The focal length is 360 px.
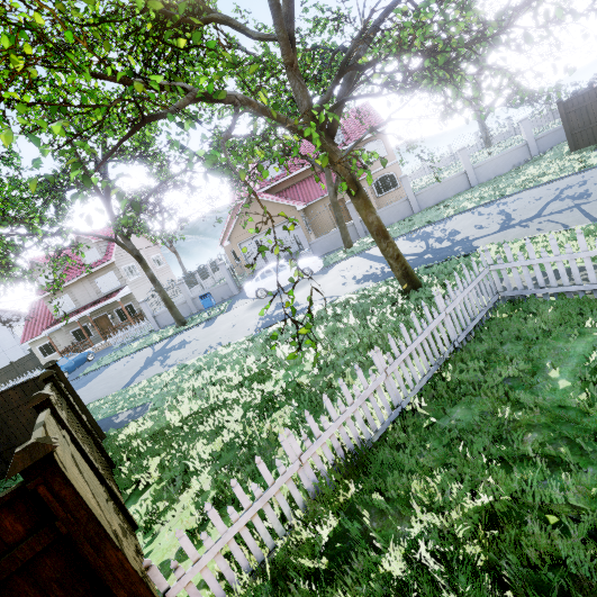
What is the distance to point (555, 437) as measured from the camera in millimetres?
3778

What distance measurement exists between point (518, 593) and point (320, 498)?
2086 mm

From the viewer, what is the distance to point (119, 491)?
6932 mm

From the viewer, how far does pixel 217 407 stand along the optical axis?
28.9 ft

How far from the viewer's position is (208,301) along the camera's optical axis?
71.0 feet

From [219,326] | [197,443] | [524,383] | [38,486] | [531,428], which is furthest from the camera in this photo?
[219,326]

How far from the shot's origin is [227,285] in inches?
1000

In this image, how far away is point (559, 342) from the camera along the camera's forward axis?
5124 mm

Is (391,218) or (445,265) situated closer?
(445,265)

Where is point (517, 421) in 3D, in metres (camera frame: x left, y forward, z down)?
(-2.56, 4.20, 1.43)

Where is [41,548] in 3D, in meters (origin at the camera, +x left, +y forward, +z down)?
(1.98, 2.84, 1.92)

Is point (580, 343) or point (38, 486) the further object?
point (580, 343)

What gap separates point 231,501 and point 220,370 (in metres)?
5.92

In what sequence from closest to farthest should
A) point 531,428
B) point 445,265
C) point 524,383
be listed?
point 531,428 < point 524,383 < point 445,265

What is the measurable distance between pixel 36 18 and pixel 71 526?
496 centimetres

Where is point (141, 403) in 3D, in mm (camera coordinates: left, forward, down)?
(5207, 12060, 3451)

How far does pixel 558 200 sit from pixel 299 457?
1275 centimetres

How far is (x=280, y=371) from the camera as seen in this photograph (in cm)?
864

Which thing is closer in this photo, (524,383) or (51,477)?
(51,477)

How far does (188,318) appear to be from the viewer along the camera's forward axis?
964 inches

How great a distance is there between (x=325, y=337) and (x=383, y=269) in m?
5.84

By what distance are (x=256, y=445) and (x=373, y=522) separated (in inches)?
112

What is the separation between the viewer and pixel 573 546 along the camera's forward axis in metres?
2.66
